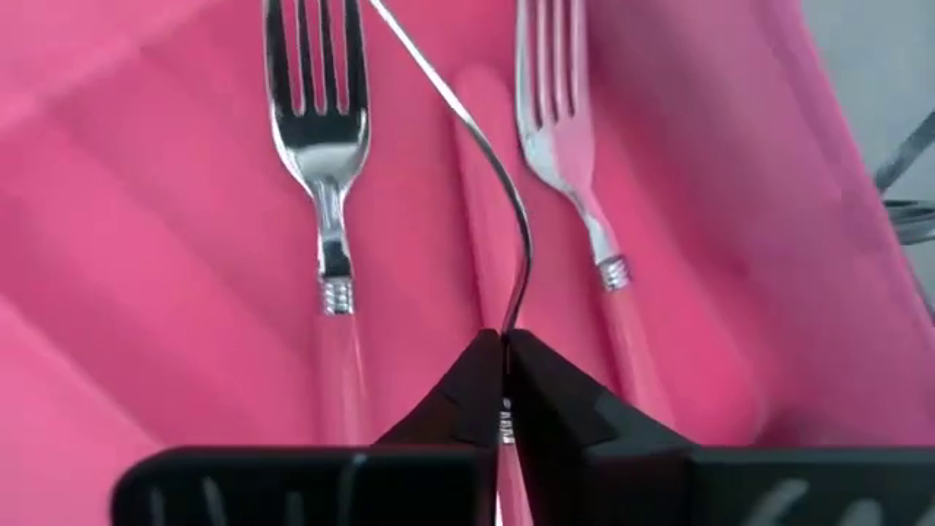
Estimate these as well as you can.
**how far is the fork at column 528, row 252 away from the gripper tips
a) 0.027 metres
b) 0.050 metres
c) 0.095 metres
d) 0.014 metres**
b)

